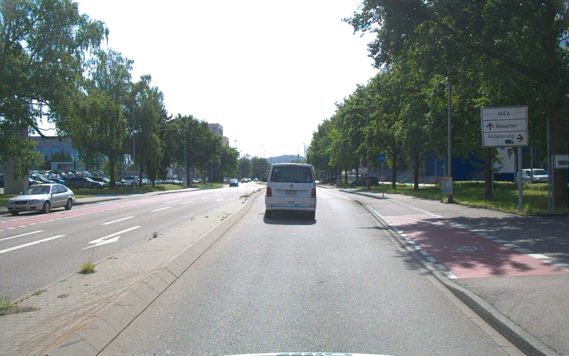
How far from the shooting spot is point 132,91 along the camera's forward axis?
59363mm

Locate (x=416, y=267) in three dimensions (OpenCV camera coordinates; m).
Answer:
(2.27, 1.56, 8.52)

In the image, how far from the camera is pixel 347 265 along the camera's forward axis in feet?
27.9

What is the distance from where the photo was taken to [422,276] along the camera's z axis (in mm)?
7703

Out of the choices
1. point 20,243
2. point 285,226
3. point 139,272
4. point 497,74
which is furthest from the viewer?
point 497,74

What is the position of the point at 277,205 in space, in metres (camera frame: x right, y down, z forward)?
(-0.40, 0.97, 16.24)

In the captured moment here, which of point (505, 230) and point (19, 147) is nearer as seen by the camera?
point (505, 230)

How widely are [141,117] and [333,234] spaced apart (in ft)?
154

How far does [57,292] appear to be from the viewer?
5.56m

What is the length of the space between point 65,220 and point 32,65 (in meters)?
23.3

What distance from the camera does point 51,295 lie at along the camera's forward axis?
538 centimetres

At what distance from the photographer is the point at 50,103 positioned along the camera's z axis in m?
34.5

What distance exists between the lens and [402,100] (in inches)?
1811

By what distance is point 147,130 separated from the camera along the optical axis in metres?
55.4

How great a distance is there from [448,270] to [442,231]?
5.60 m

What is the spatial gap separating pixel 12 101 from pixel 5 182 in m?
11.4

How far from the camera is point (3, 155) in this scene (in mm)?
35547

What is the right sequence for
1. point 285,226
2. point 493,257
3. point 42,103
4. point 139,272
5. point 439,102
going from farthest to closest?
1. point 42,103
2. point 439,102
3. point 285,226
4. point 493,257
5. point 139,272

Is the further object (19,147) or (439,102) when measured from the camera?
(19,147)

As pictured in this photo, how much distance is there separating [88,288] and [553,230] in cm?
1108

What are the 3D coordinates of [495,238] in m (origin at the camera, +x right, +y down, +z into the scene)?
(4.91, 1.44, 11.37)

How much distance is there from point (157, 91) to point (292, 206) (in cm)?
4639

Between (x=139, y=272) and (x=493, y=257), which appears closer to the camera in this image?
(x=139, y=272)
